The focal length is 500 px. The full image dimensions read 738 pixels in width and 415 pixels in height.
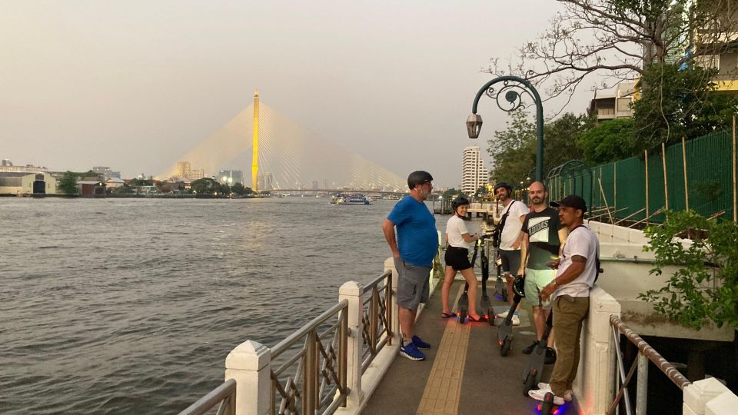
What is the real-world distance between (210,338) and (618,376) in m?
12.1

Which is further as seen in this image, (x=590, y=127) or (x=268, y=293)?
(x=590, y=127)

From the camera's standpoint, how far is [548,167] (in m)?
47.7

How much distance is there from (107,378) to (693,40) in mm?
15089

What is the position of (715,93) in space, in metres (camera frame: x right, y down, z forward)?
(11.17, -3.68, 16.17)

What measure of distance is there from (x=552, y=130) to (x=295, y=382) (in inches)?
1953

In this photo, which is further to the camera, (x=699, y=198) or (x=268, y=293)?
(x=268, y=293)

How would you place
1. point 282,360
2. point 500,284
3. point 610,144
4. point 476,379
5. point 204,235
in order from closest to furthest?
1. point 476,379
2. point 500,284
3. point 282,360
4. point 610,144
5. point 204,235

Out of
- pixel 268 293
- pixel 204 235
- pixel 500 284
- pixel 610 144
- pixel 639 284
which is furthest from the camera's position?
pixel 204 235

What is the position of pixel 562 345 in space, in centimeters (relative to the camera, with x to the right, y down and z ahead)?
(165, 118, 429)

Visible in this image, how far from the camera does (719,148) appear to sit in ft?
33.8

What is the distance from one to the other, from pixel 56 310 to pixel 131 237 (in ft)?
86.0

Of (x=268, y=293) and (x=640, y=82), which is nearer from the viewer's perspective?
(x=640, y=82)

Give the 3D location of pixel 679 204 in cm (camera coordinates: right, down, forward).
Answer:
(741, -8, 1195)

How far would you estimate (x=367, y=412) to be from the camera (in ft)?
15.0

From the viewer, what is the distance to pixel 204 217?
243 feet

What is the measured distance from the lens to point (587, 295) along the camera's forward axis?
4.27 meters

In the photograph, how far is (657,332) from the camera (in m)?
6.97

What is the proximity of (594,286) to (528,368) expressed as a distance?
105cm

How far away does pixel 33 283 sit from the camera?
21891mm

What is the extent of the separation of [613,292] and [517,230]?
5.62 feet

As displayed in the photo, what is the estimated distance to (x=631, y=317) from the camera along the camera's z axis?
22.9 feet

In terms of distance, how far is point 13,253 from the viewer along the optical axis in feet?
102
